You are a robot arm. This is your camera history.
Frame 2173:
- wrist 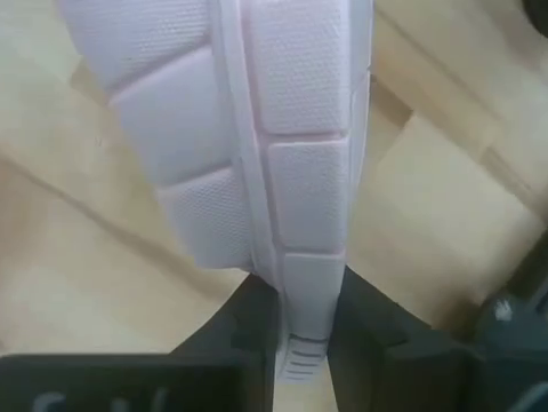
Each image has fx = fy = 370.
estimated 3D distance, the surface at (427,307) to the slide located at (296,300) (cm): 18
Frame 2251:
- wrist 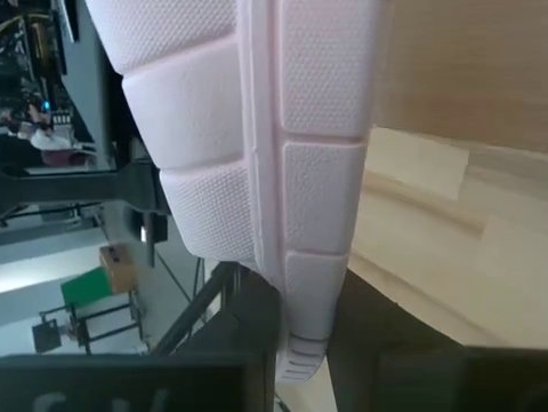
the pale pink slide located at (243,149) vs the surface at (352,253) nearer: pale pink slide located at (243,149)
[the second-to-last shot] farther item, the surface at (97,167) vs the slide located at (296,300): surface at (97,167)
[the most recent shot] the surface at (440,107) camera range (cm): 30
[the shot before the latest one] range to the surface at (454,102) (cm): 21
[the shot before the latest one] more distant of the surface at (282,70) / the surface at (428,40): surface at (428,40)
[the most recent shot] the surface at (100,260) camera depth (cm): 561
